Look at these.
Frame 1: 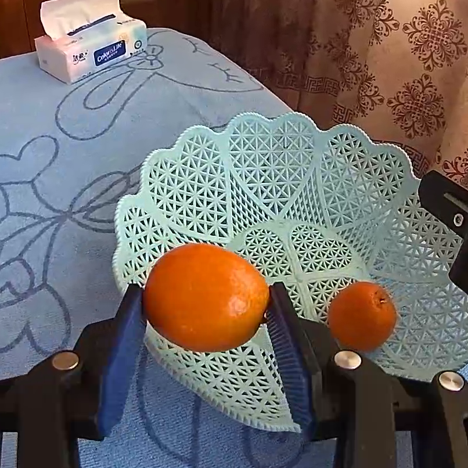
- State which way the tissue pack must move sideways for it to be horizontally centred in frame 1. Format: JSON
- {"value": "right"}
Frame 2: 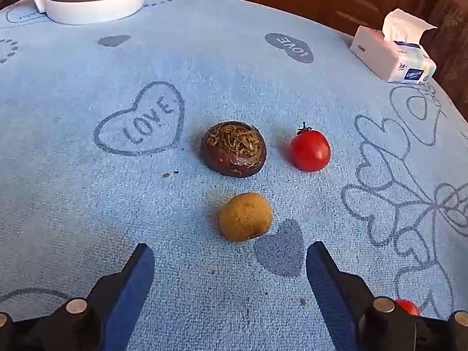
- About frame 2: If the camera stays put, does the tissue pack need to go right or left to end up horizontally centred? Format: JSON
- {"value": "left"}
